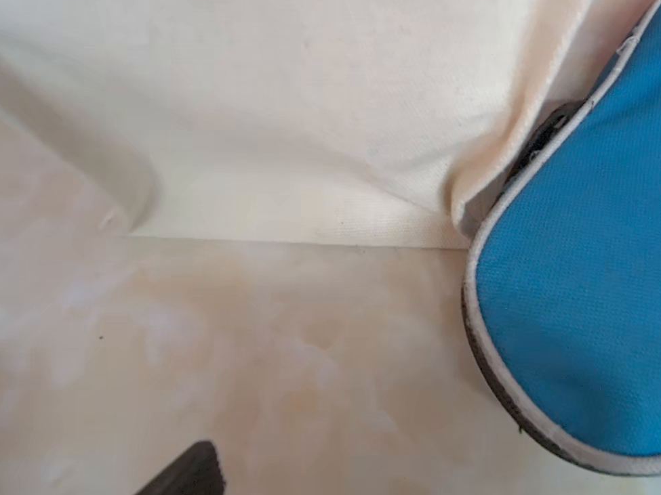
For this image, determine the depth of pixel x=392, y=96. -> 10.1 cm
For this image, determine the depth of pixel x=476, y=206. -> 14.6 cm
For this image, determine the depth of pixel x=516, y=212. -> 13.0 cm
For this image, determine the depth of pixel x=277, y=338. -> 16.6 cm
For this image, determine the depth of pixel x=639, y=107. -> 13.6 cm
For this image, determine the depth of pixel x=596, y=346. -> 11.4 cm
